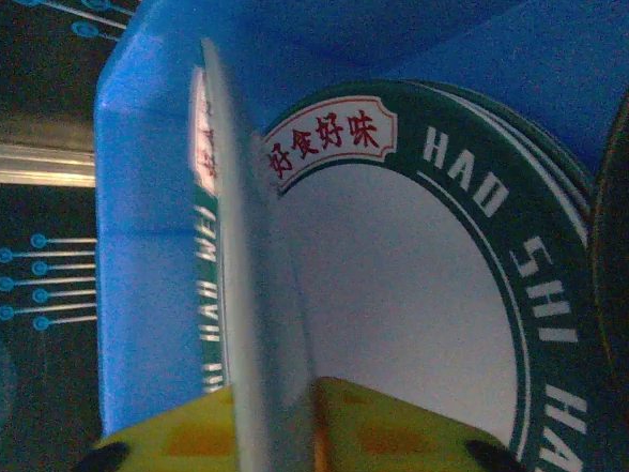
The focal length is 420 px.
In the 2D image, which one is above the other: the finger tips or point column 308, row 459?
the finger tips
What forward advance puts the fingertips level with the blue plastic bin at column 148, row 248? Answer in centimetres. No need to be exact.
~11 centimetres
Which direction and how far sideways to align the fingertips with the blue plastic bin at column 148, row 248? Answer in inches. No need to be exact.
left by 3 inches
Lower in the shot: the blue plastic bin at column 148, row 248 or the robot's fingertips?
the robot's fingertips
